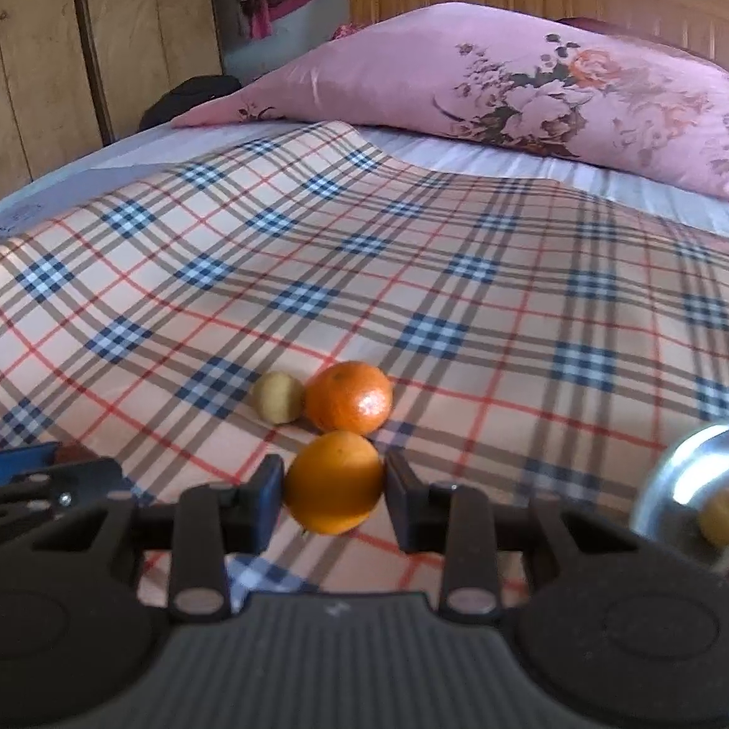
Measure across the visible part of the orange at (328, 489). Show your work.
Actual size ≈ 3.2 cm
Opposite edges: (297, 521), (372, 445)
Size in the image = √((372 - 297)² + (521 - 445)²) = 107 px
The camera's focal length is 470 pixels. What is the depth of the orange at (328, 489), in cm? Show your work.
Distance from the camera = focal length · actual size / size in the image = 470 · 3.2 / 107 = 14.1 cm
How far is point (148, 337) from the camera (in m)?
0.317
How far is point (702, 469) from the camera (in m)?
0.169
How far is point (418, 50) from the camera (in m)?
0.645
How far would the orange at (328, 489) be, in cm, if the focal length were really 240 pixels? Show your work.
Distance from the camera = focal length · actual size / size in the image = 240 · 3.2 / 107 = 7.2 cm
